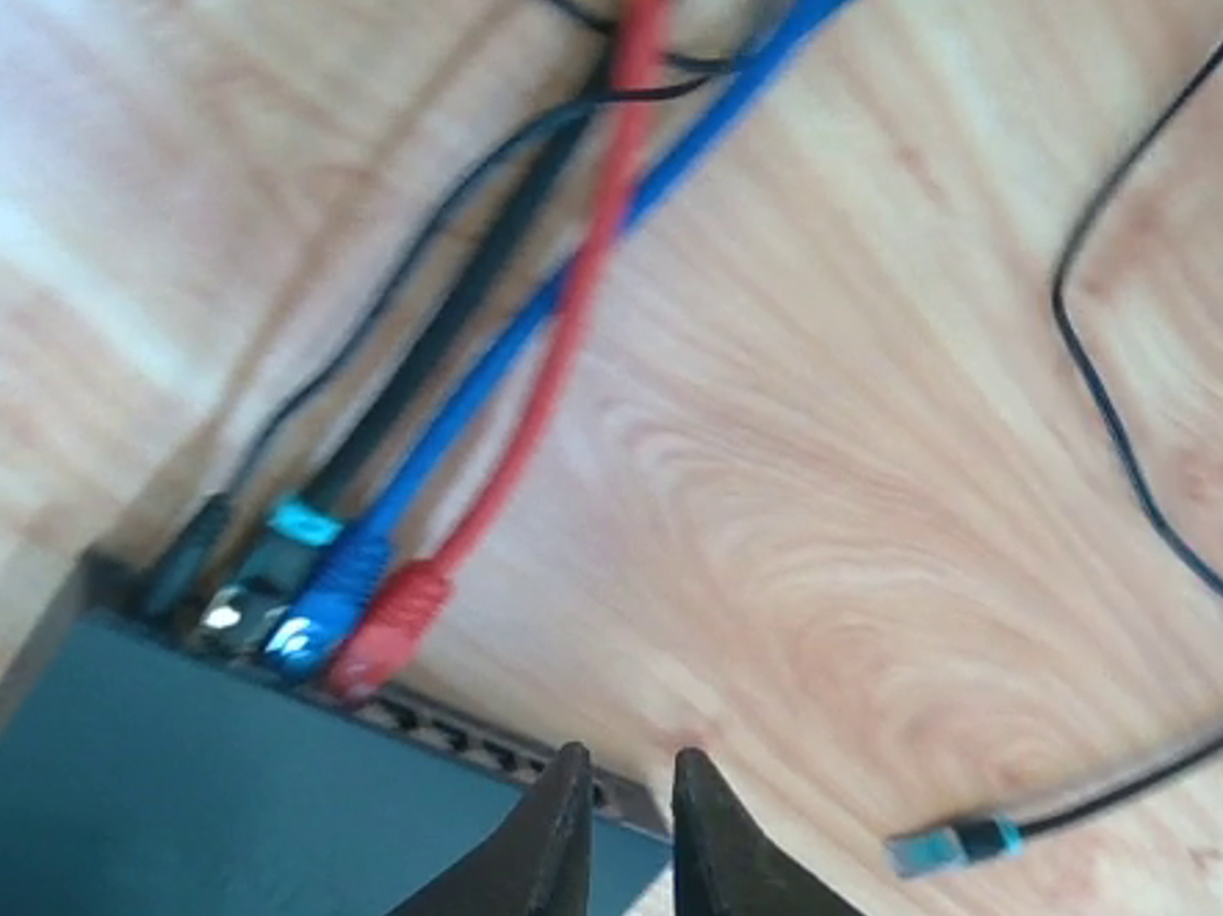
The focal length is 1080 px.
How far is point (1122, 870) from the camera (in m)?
0.42
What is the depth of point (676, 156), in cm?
20.2
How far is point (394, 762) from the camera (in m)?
0.24
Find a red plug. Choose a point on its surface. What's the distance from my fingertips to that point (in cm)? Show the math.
Where the fingertips would meet: at (630, 763), depth ≈ 14.9 cm
Red plug: at (383, 646), depth ≈ 22.6 cm
Forward = object depth − fingertip depth = 22.6 − 14.9 = 7.7 cm
Right of the fingertips ≈ -5.2 cm
Down from the fingertips ≈ -1.4 cm
Distance = √(forward² + right² + down²) = √(7.7² + (-5.2)² + (-1.4)²) = 9.4 cm
